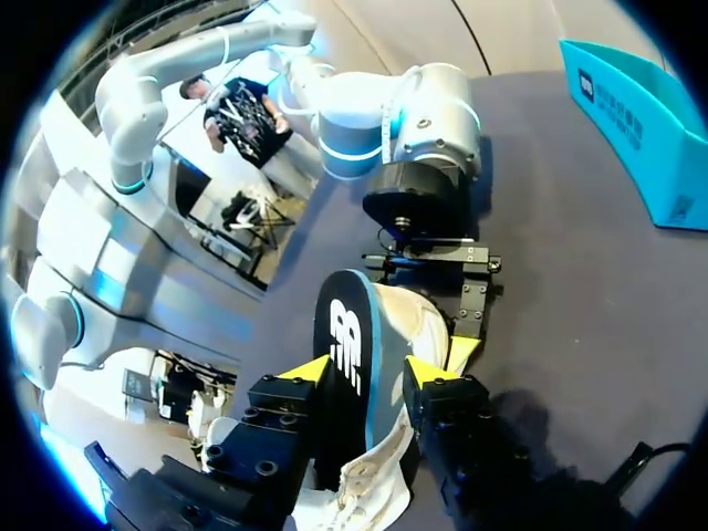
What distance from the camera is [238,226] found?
1.919 m

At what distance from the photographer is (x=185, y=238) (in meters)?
0.533

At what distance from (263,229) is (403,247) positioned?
2607 millimetres

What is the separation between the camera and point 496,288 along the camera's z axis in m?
0.209

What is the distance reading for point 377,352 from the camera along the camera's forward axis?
118 millimetres

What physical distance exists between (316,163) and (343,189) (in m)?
1.259

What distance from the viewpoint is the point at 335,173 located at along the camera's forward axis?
0.342 meters

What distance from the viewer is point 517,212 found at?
229 millimetres

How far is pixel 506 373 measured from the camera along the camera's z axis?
0.166 metres

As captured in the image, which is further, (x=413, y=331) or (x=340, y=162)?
(x=340, y=162)

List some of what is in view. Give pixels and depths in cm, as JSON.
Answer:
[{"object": "insole", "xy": [345, 344], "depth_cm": 13.7}]

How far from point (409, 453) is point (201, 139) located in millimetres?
2964

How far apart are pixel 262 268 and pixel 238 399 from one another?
209.3cm

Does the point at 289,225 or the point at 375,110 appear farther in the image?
the point at 289,225

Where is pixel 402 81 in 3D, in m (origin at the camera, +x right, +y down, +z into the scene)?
(0.039, -0.228, 0.208)

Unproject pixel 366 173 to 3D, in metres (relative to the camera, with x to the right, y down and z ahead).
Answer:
(-0.005, -0.158, 0.348)

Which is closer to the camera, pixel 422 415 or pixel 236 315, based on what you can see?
pixel 422 415

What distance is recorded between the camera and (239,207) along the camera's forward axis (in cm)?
201.0
